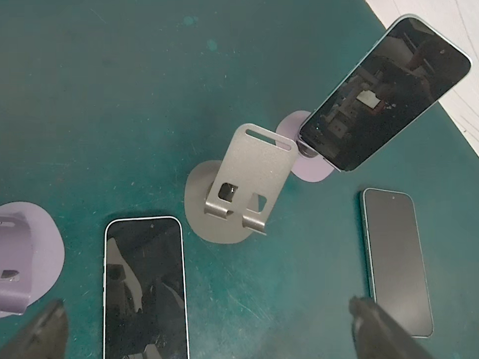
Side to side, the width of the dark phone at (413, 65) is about 7 centimetres.
